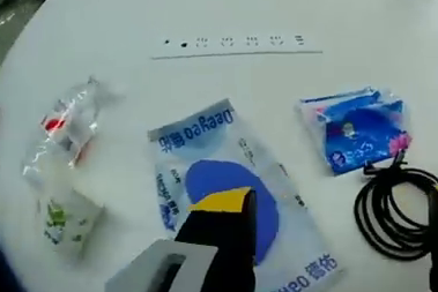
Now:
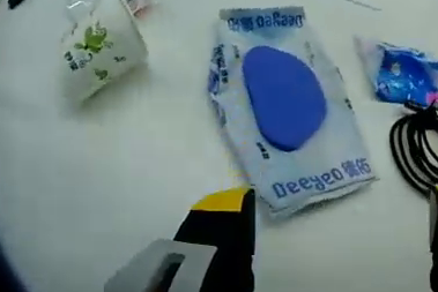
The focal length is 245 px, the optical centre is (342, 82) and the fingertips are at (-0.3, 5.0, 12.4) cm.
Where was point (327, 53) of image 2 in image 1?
[266, 145]
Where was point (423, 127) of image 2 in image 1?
[389, 187]
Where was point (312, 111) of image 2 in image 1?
[265, 221]
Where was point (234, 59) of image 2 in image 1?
[176, 185]
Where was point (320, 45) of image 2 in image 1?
[257, 139]
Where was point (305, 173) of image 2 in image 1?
[273, 287]
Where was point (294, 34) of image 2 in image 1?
[226, 134]
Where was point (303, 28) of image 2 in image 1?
[234, 123]
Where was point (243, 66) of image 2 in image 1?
[187, 190]
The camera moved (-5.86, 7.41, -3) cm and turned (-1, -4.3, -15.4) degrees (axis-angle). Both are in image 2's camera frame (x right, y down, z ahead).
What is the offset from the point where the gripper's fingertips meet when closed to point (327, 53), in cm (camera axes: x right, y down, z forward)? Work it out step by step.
In image 1: (266, 145)
Lens distortion: small
Corrected for the turn = (266, 145) rotated by (1, 4.3, 15.4) degrees = (273, 120)
Shift in y = 120 - 53 = 67 px
Pixels from centre = 120 - 82 = 38 px
Depth = (focal length · move down - pixels from centre · move ahead) / shift = (245 · 7.41 - 38 · (-3)) / 67 = (1815.45 - (-114)) / 67 = 1929.45 / 67 = 28.8 cm
Right of the camera = (x - centre x) · depth / focal length = (327 - 342) · 28.8 / 245 = -1.8 cm
Down from the camera = (y - centre y) · depth / focal length = (53 - 82) · 28.8 / 245 = -3.4 cm
From the fingertips = (right, down, depth) - fingertips = (-1.8, -3.4, 28.8) - (-0.3, 5.0, 12.4) = (-1.5, -8.4, 16.4) cm
Between the fingers? no
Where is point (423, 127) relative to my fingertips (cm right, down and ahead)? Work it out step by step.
In image 1: (389, 187)
Lens distortion: too large to triangulate
Depth by eye ≈ 28.5 cm
Right of the camera ≈ 9.9 cm
Down from the camera ≈ 5.5 cm
From the fingertips = (right, down, depth) - fingertips = (9.9, 5.5, 28.5) - (-0.3, 5.0, 12.4) = (10.2, 0.5, 16.1) cm
Between the fingers? no
